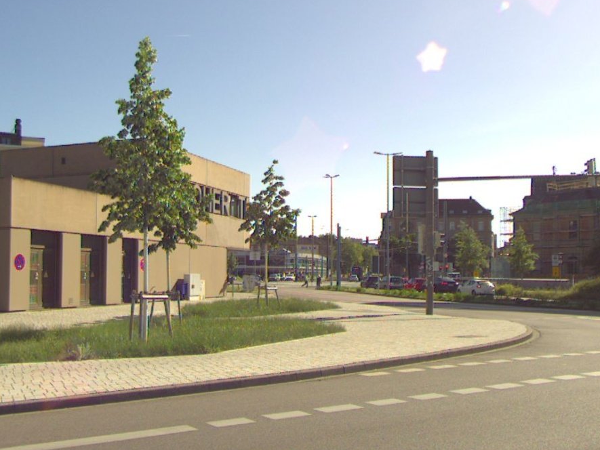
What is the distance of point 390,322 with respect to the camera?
1888cm

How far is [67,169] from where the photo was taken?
32.4 m

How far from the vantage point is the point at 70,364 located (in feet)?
31.9

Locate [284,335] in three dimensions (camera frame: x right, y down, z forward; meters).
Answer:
(-0.37, 2.37, 14.79)

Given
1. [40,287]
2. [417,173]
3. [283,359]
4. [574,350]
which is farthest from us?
[417,173]

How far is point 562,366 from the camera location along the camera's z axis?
1040cm

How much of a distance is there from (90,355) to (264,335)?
4.53m

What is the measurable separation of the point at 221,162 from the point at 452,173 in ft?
52.5

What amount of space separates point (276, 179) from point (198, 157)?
35.5ft

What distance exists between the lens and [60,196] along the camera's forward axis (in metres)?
25.0

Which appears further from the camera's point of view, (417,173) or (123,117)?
(417,173)

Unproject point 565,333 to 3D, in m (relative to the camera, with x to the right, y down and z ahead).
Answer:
(6.20, 2.50, 16.57)

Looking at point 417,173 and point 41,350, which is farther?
point 417,173

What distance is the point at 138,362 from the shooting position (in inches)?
396

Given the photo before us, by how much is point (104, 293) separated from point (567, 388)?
22303 millimetres

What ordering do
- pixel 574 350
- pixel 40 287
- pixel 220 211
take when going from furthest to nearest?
pixel 220 211, pixel 40 287, pixel 574 350

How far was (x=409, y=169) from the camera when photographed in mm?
27389

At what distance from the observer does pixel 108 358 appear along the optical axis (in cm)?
1037

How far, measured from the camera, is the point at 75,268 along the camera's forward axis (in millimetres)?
25688

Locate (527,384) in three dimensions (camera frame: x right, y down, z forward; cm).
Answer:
(287, 197, 886)

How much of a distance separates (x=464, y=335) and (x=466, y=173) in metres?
14.2

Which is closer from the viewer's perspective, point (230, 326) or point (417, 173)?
point (230, 326)

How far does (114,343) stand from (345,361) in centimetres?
428
